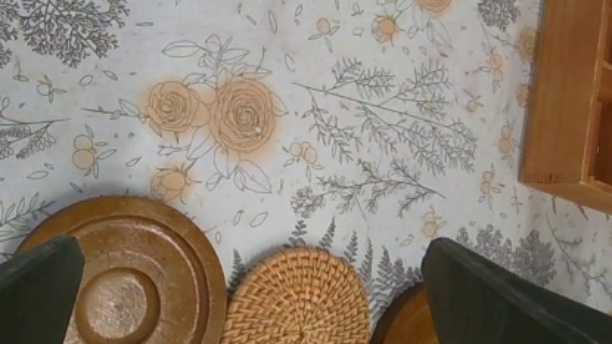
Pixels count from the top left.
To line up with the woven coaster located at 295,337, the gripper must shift right.
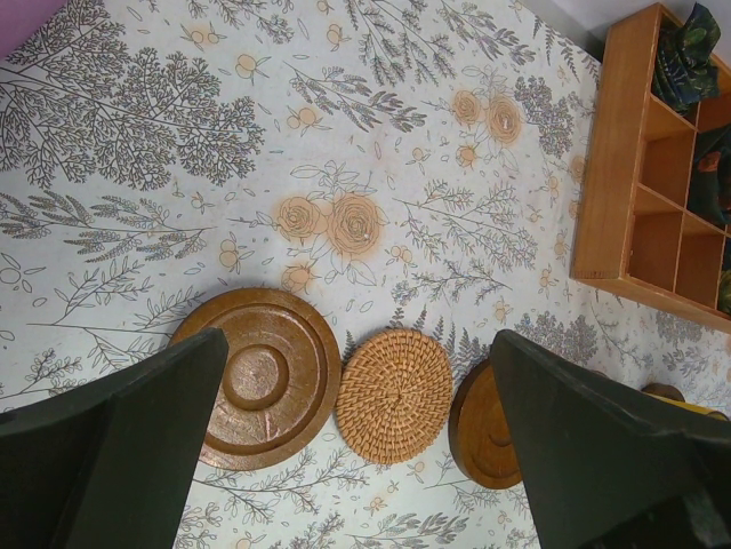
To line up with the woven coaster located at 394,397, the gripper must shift right.
